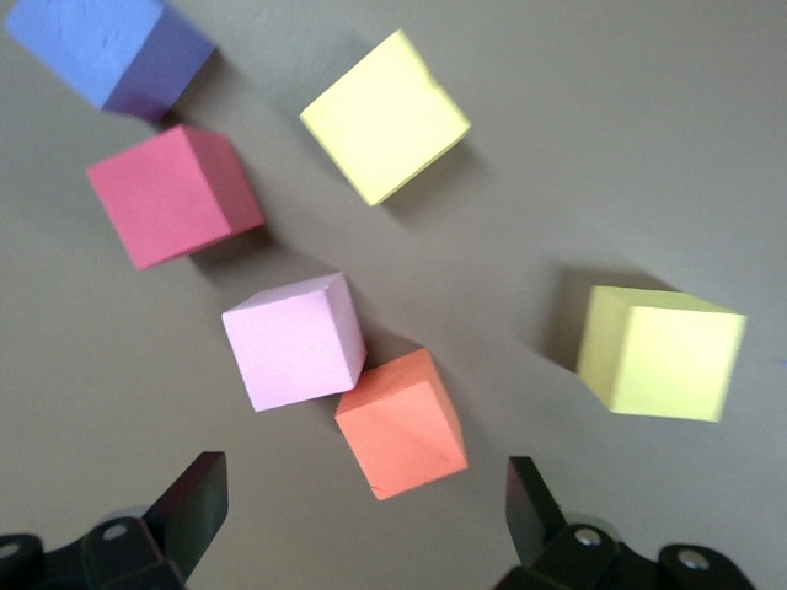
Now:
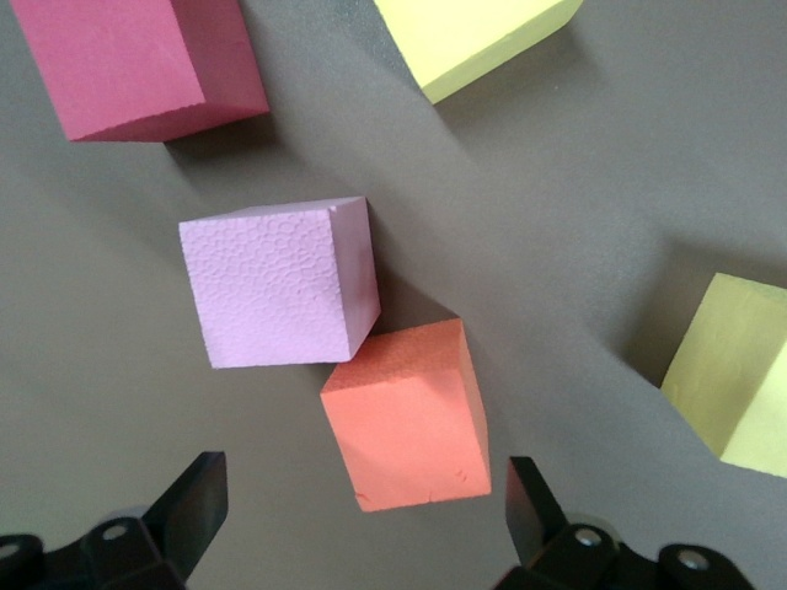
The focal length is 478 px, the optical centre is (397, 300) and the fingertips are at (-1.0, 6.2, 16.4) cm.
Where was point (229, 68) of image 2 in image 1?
[238, 202]
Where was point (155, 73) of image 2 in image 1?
[196, 219]
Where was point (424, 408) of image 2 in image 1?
[410, 414]
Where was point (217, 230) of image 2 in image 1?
[249, 315]
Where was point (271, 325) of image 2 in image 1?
[294, 373]
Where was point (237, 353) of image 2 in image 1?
[273, 397]
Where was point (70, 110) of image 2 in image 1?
[137, 250]
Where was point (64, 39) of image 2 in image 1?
[131, 205]
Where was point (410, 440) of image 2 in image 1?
[404, 439]
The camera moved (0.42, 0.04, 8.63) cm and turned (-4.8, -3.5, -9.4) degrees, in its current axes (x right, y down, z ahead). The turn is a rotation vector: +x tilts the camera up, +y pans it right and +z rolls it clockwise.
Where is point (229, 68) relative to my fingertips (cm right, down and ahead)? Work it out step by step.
Same point in image 1: (238, 202)
Lens distortion: small
Corrected for the turn = (238, 202) rotated by (4.8, 3.5, 9.4) degrees = (288, 139)
Parallax in y = 139 - 68 = 71 px
Pixels from centre = 139 - 300 = -161 px
Depth = (focal length * move down - pixels from centre * move ahead) / parallax = (478 * 0.04 - (-161) * 8.63) / 71 = (19.12 - (-1389.43)) / 71 = 1408.55 / 71 = 19.8 cm
Right of the camera ~ -7.1 cm
Down from the camera ~ -9.8 cm
Offset = (right, down, depth) - fingertips = (-7.1, -9.8, 19.8) - (-1.0, 6.2, 16.4) = (-6.1, -16.0, 3.4) cm
Between the fingers? no
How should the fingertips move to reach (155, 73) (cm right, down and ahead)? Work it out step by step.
Same point in image 1: (196, 219)
Lens distortion: small
Corrected for the turn = (196, 219) rotated by (4.8, 3.5, 9.4) degrees = (245, 150)
Parallax in x = 245 - 155 = 90 px
Pixels from centre = 245 - 397 = -152 px
Depth = (focal length * move right - pixels from centre * move ahead) / parallax = (478 * 0.42 - (-152) * 8.63) / 90 = (200.76 - (-1311.76)) / 90 = 1512.52 / 90 = 16.8 cm
Right of the camera ~ -8.6 cm
Down from the camera ~ -8.1 cm
Offset = (right, down, depth) - fingertips = (-8.6, -8.1, 16.8) - (-1.0, 6.2, 16.4) = (-7.6, -14.3, 0.4) cm
Between the fingers? no
